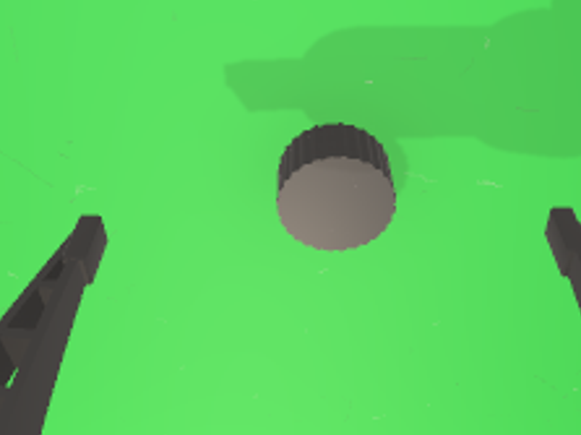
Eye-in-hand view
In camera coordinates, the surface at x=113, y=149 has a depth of 24 centimeters.
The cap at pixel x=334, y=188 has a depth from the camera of 22 centimeters.
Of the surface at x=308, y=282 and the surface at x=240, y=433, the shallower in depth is the surface at x=308, y=282.
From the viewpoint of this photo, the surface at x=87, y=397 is 34 centimeters away.
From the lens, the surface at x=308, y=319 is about 29 centimeters away.
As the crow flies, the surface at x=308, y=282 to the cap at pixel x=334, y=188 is 7 centimeters.
